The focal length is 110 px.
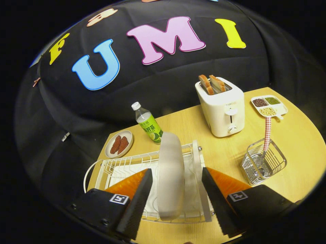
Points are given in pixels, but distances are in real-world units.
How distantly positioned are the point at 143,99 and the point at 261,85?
32.73 inches

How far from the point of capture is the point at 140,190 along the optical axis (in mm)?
85

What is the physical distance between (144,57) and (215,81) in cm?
36.9

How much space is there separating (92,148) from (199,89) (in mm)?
921

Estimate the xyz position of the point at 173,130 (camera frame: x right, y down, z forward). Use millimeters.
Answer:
(44, 41, 478)

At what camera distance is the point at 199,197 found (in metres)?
0.198

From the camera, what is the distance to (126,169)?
15.27 inches

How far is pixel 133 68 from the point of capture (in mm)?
490

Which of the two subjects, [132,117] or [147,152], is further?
[132,117]

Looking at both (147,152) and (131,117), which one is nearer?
(147,152)

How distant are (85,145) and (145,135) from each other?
2.040ft

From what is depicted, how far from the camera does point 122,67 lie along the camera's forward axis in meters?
0.483

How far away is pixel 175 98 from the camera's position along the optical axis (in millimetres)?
606

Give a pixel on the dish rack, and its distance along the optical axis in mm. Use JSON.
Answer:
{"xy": [116, 168], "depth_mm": 409}

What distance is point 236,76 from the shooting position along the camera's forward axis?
50.8cm

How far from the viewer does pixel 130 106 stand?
2.076ft

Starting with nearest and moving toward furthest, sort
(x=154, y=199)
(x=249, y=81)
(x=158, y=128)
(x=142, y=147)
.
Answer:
(x=154, y=199), (x=158, y=128), (x=142, y=147), (x=249, y=81)

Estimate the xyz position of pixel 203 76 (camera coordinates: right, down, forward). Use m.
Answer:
(0.123, -0.167, 0.308)
